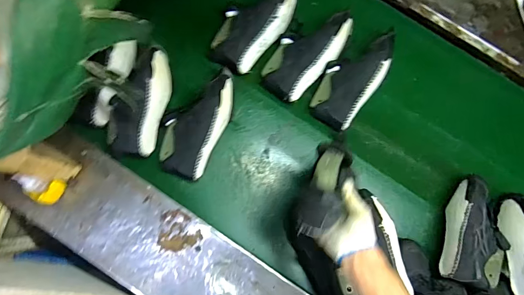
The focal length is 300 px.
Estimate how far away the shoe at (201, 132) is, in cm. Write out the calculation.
Edges: (224, 69), (171, 174)
True size across the view: about 29.1 cm
Size in pixels = sqrt((224 - 171)^2 + (174 - 69)^2) = 118 px
Depth = focal length * true size / size in pixels = 300 * 29.1 / 118 = 74.0 cm
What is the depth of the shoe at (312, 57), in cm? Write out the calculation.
Edges: (269, 92), (348, 13)
True size across the view: about 29.0 cm
Size in pixels = sqrt((348 - 269)^2 + (92 - 13)^2) = 112 px
Depth = focal length * true size / size in pixels = 300 * 29.0 / 112 = 77.7 cm
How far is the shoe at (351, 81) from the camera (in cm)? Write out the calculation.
Edges: (393, 31), (322, 123)
True size across the view: about 30.0 cm
Size in pixels = sqrt((393 - 322)^2 + (123 - 31)^2) = 116 px
Depth = focal length * true size / size in pixels = 300 * 30.0 / 116 = 77.6 cm
